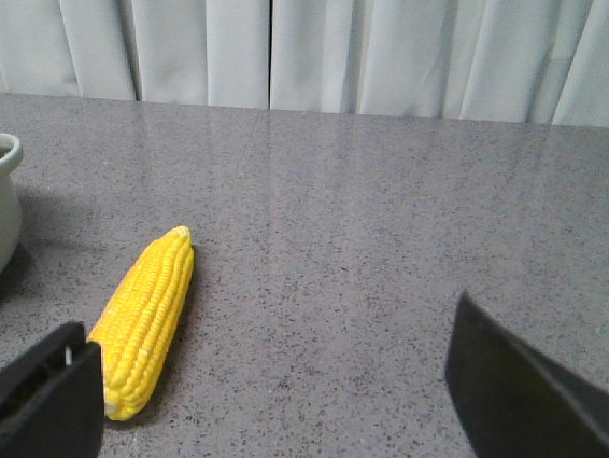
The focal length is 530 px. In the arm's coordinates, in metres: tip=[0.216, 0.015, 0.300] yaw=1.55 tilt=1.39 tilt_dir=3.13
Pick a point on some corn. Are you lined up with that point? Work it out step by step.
Corn: pixel (133, 330)
Where the gripper would land if lowered vertically: below the picture
Gap right in the picture ≈ -0.088 m
Gap up in the picture ≈ 0.162 m
Picture right, in the arm's axes = (cos(yaw), sin(yaw)) = (cos(1.55), sin(1.55)) = (0.021, 1.000)
Picture up, in the arm's axes = (-sin(yaw), cos(yaw)) = (-1.000, 0.021)
Move = gap right × picture right + gap up × picture up = -0.088 × (0.021, 1.000) + 0.162 × (-1.000, 0.021) = (-0.164, -0.085) m
Target = tip + move = (0.216, 0.015) + (-0.164, -0.085) = (0.052, -0.070) m
Distance to move = √((-0.164)² + (-0.085)²) = 0.185 m
Lined up (within 0.02 m)? 0.185 ≥ 0.02, so no
